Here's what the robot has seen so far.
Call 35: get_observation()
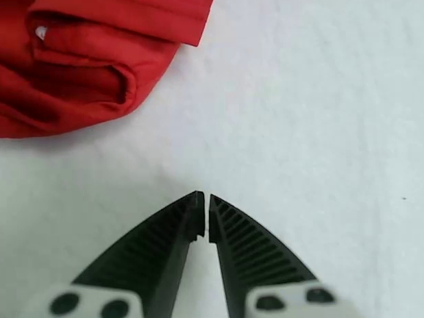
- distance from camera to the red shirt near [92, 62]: 0.144m
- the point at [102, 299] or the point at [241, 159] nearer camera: The point at [102, 299]
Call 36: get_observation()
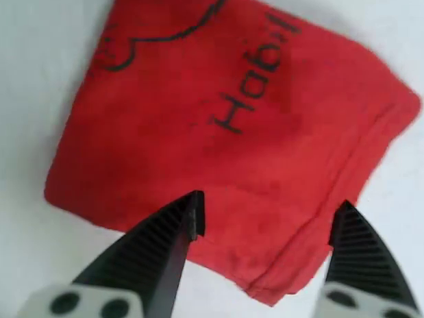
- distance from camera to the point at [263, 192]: 0.172m
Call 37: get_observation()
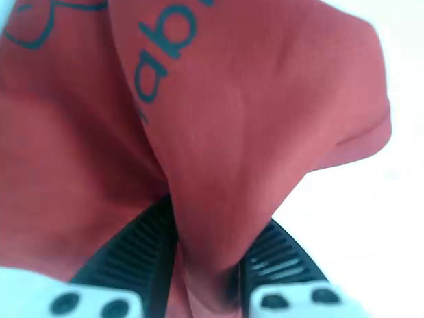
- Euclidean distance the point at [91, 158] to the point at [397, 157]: 0.183m
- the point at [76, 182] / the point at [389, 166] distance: 0.183m
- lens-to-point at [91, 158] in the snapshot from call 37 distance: 0.144m
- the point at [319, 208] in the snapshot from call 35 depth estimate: 0.158m
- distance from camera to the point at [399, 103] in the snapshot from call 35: 0.163m
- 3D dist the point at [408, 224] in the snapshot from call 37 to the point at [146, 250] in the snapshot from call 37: 0.182m
